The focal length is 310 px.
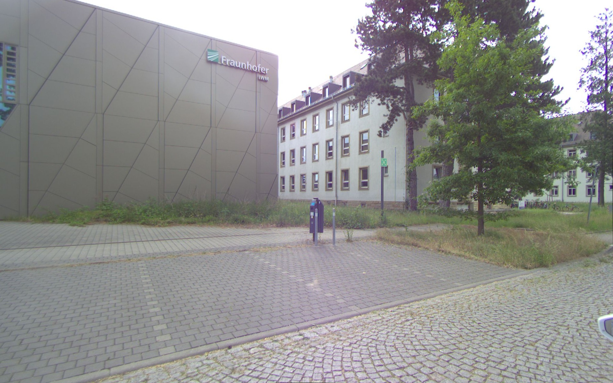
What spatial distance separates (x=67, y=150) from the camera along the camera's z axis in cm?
1465

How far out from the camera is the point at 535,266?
23.9ft

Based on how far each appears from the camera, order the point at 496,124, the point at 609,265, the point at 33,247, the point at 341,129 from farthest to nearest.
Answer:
the point at 341,129 > the point at 496,124 > the point at 33,247 > the point at 609,265

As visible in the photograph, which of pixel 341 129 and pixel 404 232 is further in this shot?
pixel 341 129

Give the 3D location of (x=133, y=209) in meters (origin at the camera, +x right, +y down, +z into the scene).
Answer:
(-7.66, 0.64, 13.74)

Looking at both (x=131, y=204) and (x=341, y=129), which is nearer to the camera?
(x=131, y=204)

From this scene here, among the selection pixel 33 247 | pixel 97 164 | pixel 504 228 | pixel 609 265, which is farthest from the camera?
pixel 97 164

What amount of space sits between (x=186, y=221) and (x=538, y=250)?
1258 cm

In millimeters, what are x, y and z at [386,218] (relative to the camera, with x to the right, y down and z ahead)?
(3853, 1161, 15601)

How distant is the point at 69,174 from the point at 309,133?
91.0 ft

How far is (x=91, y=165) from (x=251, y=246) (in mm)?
11208

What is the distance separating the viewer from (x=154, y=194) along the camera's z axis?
16.5 meters

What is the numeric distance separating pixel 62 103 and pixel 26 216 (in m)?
5.13

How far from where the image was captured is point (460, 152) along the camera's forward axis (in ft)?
34.1

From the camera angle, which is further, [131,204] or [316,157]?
[316,157]

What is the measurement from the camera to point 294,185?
42543mm

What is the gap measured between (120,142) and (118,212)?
397 cm

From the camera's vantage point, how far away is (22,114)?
13.8m

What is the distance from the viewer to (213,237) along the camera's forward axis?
32.8ft

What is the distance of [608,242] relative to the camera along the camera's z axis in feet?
31.8

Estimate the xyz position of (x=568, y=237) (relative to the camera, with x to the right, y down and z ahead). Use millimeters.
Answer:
(7403, 1215, 8979)

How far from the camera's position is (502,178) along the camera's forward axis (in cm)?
929

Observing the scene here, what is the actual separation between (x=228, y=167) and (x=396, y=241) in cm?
1183
